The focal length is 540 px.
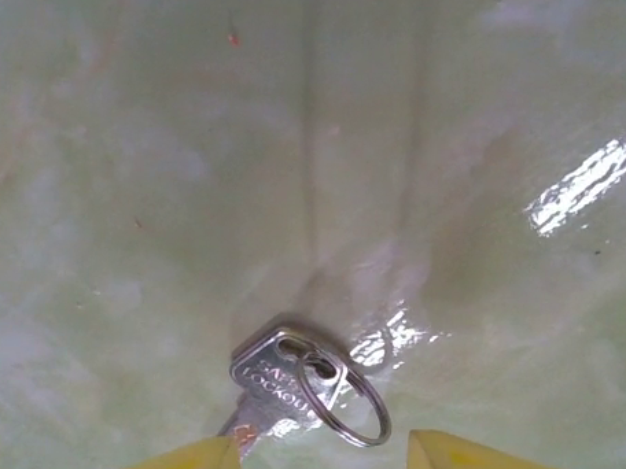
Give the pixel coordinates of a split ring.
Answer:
(343, 402)

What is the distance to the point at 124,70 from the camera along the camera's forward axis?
0.09m

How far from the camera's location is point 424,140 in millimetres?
91

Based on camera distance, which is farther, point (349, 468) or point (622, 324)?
point (349, 468)

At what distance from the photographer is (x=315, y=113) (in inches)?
3.60

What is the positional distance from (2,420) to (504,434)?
127 millimetres

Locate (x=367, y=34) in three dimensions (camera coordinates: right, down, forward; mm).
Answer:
(9, -31, 85)

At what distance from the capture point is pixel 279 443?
0.13 meters

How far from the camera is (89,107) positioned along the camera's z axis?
0.10m

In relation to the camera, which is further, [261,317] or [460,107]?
[261,317]

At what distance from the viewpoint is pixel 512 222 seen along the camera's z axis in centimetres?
9.5

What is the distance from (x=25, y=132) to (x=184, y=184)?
1.26 inches

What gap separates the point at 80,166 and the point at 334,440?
0.08m

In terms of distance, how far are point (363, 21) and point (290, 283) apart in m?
0.05

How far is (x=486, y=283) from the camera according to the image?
0.10 metres

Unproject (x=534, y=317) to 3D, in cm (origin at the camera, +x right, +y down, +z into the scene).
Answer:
(4.3, 1.6, 10.2)

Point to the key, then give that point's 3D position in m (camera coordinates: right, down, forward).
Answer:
(283, 379), at (-0.007, 0.032, 0.119)

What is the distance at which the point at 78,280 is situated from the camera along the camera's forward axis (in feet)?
0.38
